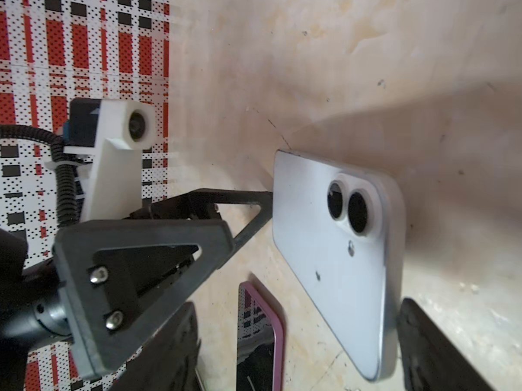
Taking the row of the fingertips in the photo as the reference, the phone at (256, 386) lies below it.
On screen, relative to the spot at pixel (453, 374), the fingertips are higher.
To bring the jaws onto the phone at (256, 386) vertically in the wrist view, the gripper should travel 20.9 cm down.
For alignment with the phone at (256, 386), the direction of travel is left.
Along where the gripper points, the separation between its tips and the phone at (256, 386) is 8.7 cm.
